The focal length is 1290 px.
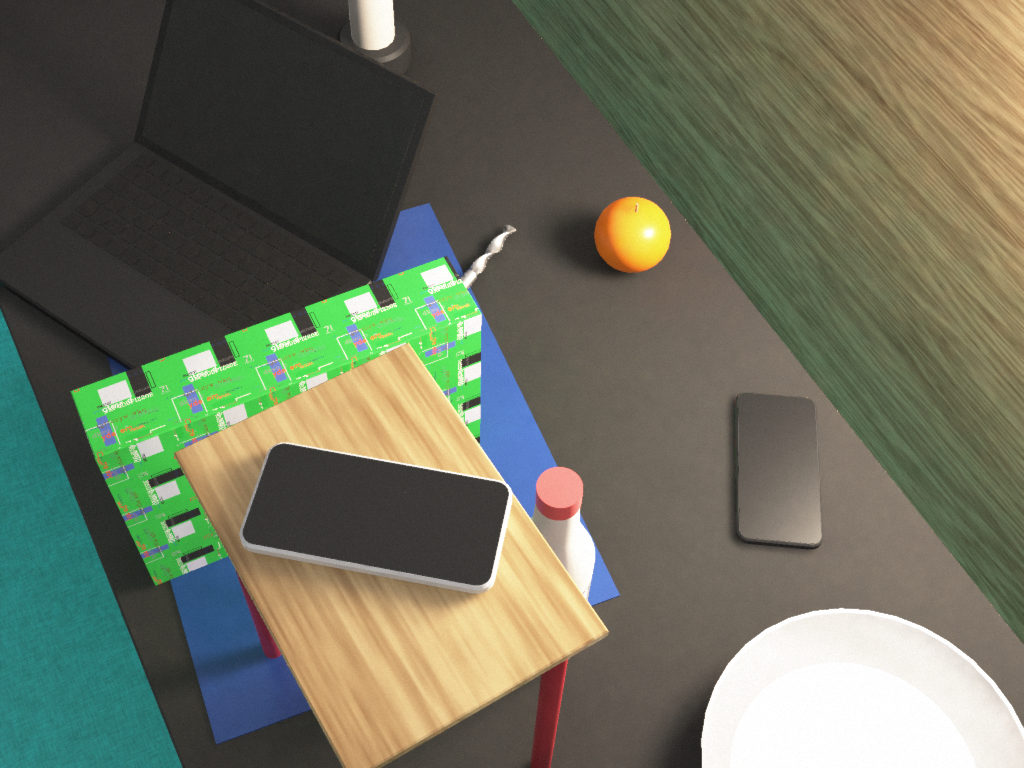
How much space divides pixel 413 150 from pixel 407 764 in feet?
1.705

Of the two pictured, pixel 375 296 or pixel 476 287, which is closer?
pixel 375 296

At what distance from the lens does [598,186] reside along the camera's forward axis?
4.201ft

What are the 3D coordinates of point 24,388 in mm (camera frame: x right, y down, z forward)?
(-777, 7, 2054)

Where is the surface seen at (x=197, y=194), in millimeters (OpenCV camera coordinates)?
(-303, -183, 1241)

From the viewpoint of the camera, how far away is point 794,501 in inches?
42.40

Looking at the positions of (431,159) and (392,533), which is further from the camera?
(431,159)

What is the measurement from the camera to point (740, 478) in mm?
1088

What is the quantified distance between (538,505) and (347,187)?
1.523 ft

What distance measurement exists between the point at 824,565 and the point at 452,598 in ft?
1.439

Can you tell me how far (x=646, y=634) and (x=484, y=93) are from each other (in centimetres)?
61.7

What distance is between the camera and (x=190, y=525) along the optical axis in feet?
3.215

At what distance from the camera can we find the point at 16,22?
1.392 meters

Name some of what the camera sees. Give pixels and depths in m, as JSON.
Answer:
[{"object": "phone", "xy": [777, 471], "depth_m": 1.093}]

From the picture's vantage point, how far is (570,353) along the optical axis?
1166 mm

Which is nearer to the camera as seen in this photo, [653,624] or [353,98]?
[653,624]

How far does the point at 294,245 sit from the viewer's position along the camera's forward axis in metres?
1.209

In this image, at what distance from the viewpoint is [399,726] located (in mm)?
684
